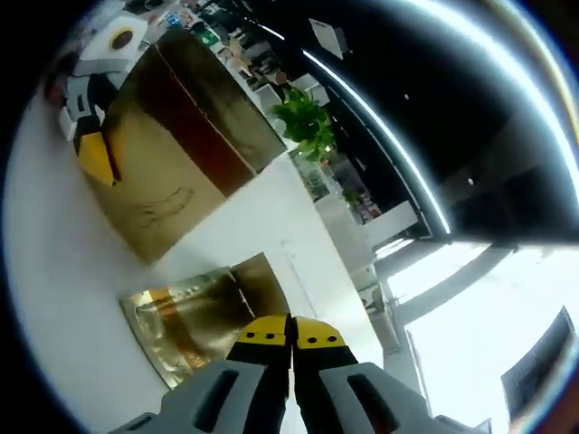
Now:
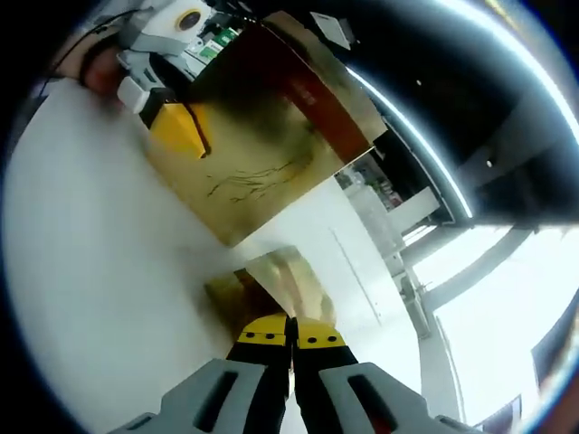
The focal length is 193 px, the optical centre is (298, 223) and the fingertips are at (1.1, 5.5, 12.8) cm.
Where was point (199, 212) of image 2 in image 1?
[124, 232]
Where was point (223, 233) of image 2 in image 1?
[143, 253]
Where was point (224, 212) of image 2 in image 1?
[140, 234]
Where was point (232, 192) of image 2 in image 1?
[137, 220]
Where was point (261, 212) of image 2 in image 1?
[169, 234]
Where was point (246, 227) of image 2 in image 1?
[161, 247]
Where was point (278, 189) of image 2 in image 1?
[177, 215]
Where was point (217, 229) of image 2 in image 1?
[139, 248]
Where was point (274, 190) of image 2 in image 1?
[174, 216]
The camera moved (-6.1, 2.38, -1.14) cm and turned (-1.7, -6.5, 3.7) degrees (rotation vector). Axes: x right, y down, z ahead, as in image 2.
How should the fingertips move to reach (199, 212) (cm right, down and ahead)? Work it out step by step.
Match in image 1: (124, 232)
Lens distortion: too large to triangulate
Depth by eye ≈ 15.2 cm
Right of the camera ≈ -8.7 cm
Down from the camera ≈ -1.0 cm
From the fingertips = (right, down, depth) − fingertips = (-8.7, -1.0, 15.2) − (1.1, 5.5, 12.8) = (-9.8, -6.5, 2.4) cm
Between the fingers? no
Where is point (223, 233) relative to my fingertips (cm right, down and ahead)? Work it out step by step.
Match in image 1: (143, 253)
Lens distortion: too large to triangulate
Depth by eye ≈ 16.3 cm
Right of the camera ≈ -6.8 cm
Down from the camera ≈ 0.9 cm
From the fingertips = (right, down, depth) − fingertips = (-6.8, 0.9, 16.3) − (1.1, 5.5, 12.8) = (-7.9, -4.6, 3.5) cm
Between the fingers? no
